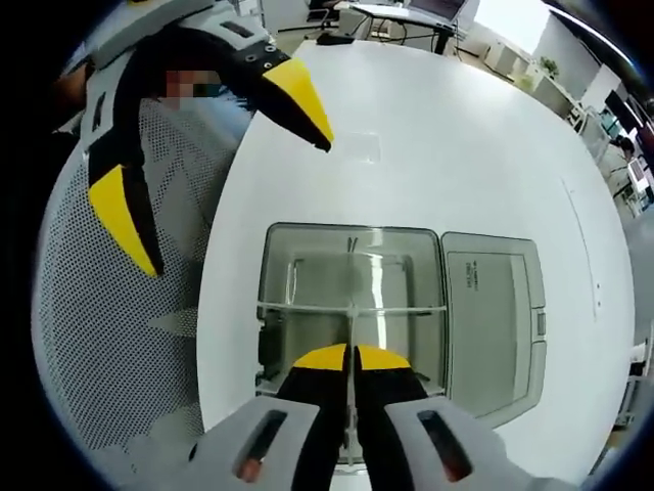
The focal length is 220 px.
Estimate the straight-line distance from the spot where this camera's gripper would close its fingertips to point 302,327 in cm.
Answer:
5.3

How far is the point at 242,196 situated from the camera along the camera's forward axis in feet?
0.652

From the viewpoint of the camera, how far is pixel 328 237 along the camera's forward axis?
0.151 m

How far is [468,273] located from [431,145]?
6.90 inches

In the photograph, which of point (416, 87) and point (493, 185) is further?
point (416, 87)

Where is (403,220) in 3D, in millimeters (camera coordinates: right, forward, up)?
(55, 195, 27)

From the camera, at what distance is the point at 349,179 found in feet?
0.686

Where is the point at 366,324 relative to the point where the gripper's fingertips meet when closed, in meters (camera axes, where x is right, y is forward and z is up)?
(0.006, 0.033, -0.004)

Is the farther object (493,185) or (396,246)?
(493,185)

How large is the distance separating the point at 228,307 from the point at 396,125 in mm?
285

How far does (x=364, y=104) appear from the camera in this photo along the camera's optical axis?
25.9 cm

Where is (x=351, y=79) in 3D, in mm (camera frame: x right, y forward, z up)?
(13, 290, 295)

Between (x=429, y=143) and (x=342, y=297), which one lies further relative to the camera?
(x=429, y=143)

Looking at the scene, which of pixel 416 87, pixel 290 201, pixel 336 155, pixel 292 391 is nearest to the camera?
pixel 292 391

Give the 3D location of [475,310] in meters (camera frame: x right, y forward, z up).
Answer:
(0.104, 0.143, -0.048)

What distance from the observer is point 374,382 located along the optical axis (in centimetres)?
7.2

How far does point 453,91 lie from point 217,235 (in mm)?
475

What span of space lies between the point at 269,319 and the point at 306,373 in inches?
2.42

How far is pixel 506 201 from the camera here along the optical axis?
0.703 ft

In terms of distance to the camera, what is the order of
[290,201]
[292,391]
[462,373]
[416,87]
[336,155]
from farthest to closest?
[416,87] → [336,155] → [290,201] → [462,373] → [292,391]

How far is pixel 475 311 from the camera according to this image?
0.143 m

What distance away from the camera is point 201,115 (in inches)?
6.78

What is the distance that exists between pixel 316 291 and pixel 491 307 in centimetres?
14.8

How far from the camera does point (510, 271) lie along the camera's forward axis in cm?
15.0

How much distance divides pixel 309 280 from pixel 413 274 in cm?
8.5

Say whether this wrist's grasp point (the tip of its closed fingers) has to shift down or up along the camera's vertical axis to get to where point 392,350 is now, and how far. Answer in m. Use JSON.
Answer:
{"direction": "down", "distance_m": 0.025}

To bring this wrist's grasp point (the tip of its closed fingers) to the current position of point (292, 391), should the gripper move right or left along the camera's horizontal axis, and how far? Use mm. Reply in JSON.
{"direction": "left", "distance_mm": 29}
